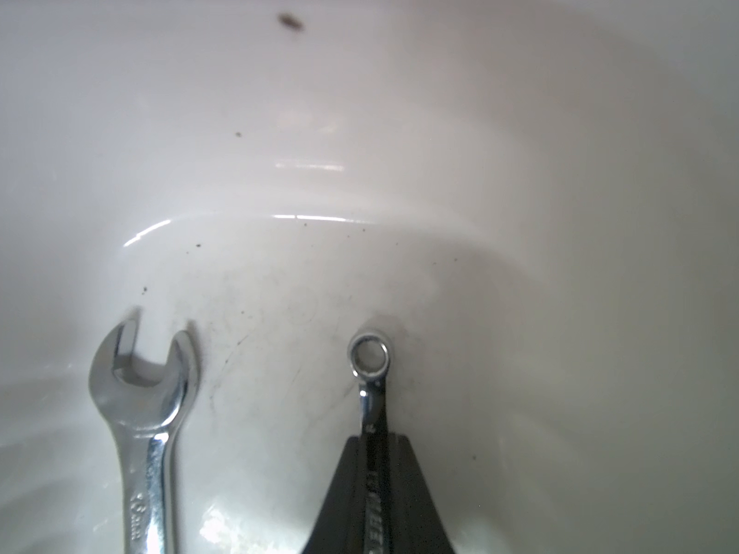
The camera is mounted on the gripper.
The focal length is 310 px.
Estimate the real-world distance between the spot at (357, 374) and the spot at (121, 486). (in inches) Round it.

Approximately 3 in.

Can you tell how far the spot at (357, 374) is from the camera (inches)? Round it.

Looks like 4 in.

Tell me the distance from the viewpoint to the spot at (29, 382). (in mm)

99 mm or so.

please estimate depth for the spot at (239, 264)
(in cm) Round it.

10 cm from the camera.

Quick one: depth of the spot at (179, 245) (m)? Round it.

Roughly 0.10 m from the viewpoint.

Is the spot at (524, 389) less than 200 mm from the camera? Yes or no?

yes

